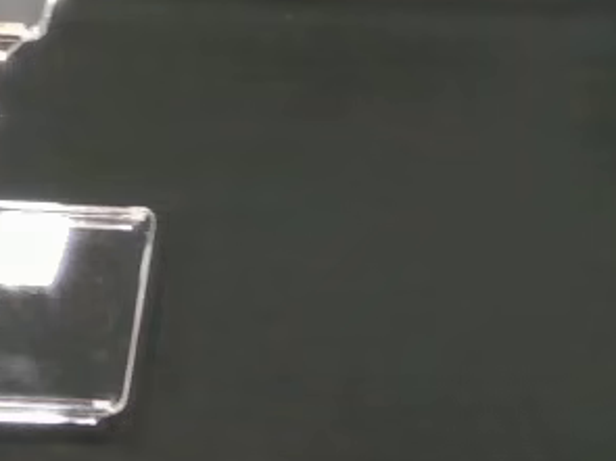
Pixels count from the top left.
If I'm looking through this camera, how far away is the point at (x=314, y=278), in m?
0.513 m.
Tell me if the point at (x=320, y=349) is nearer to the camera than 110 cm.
Yep.
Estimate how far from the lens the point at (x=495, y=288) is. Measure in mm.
510 mm.
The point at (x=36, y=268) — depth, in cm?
51.5 cm.
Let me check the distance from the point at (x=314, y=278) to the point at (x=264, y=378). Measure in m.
0.051 m.
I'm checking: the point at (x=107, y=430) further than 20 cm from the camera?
Yep.
